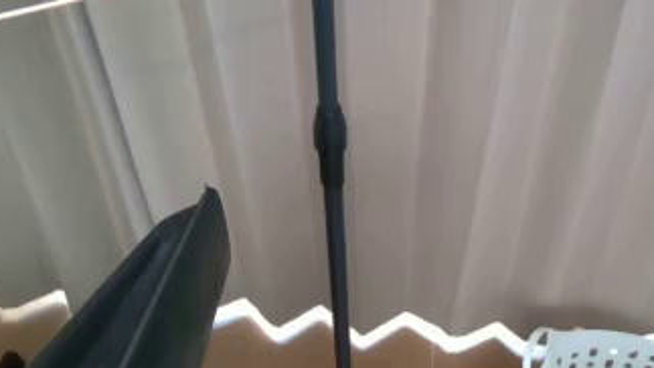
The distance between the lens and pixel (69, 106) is 1.225 m.
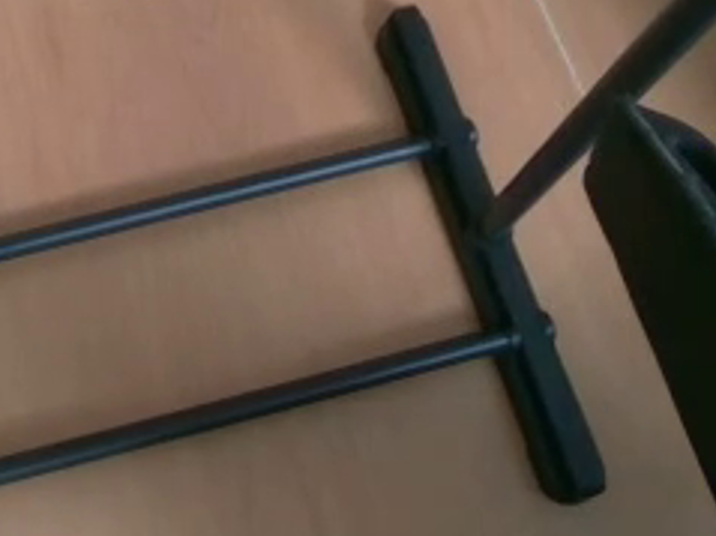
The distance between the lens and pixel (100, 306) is 0.740 m.
